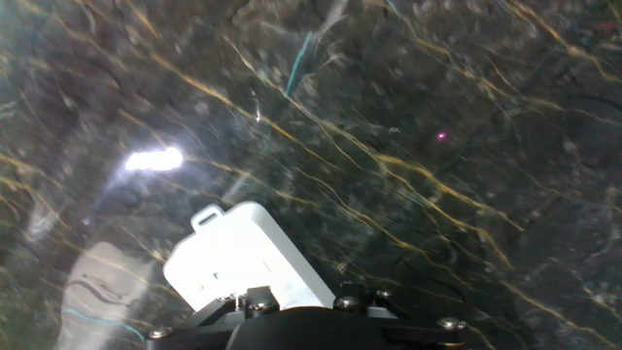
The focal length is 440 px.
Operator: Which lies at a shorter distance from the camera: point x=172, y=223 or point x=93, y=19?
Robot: Point x=93, y=19.
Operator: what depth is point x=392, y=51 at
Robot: 24.3 cm.
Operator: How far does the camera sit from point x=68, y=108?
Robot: 27.1 cm.
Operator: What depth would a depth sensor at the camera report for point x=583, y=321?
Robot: 29.6 cm.
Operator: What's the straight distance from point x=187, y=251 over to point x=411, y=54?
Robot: 17.5 cm.
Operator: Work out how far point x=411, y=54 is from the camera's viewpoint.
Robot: 24.3 cm.
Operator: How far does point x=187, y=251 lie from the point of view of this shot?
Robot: 26.8 cm.
